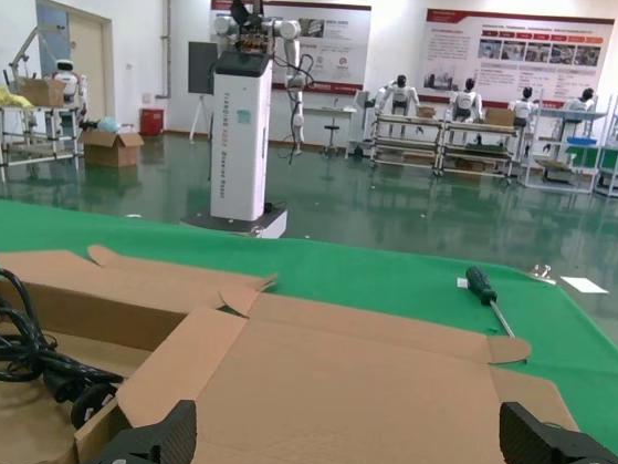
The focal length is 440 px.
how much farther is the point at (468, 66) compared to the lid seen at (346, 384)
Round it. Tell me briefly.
Approximately 5.8 m.
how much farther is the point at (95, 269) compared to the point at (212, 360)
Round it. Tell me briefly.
Approximately 0.3 m.
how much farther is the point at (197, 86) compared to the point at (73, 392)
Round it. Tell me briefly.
Approximately 6.4 m.
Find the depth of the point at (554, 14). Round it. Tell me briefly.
Roughly 5.8 m from the viewpoint.
